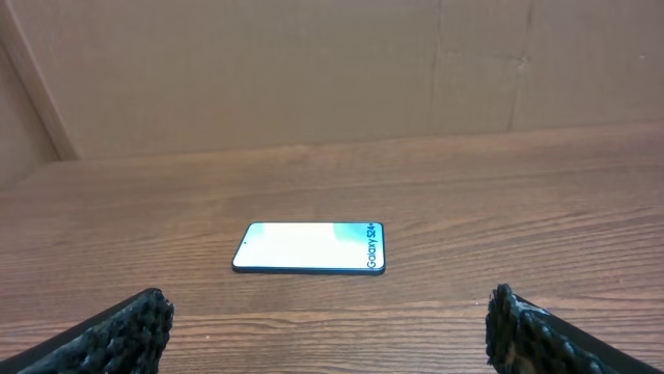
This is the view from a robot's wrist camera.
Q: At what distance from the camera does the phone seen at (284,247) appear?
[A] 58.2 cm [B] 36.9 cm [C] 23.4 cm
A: B
